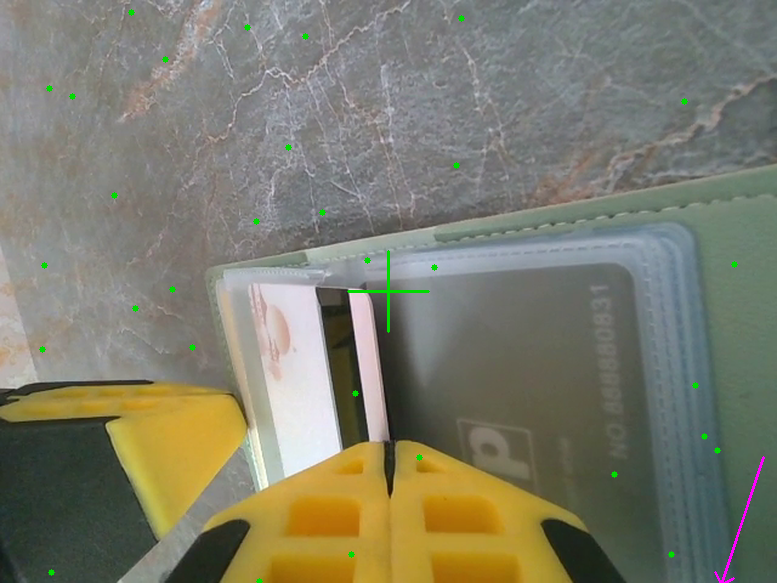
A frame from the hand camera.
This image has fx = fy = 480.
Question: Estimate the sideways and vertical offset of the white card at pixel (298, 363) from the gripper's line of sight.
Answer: left 24 millimeters, then up 4 millimeters

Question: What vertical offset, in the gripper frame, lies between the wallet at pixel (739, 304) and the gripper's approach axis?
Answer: up 42 millimeters

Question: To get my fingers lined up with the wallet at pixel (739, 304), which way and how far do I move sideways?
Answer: right 47 millimeters

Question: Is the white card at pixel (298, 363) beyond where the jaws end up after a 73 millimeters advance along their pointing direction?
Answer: no

